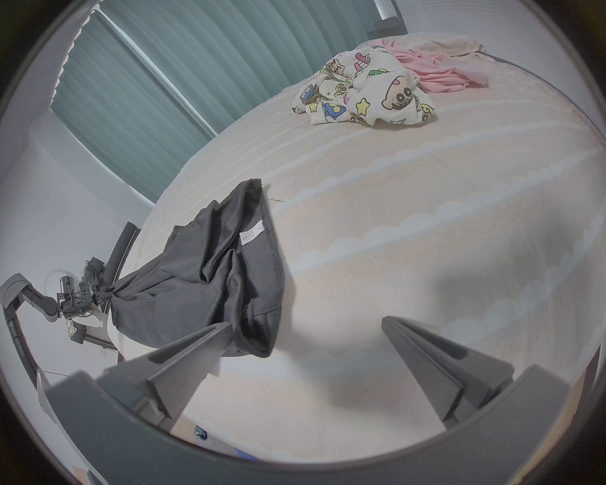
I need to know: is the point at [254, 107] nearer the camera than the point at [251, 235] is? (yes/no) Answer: no
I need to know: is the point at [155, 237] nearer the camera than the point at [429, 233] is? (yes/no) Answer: no
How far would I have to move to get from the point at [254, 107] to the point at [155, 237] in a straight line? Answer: 55.4 inches
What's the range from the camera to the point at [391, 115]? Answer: 5.6 inches
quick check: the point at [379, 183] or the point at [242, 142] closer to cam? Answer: the point at [379, 183]
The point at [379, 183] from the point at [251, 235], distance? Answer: 5.4 inches
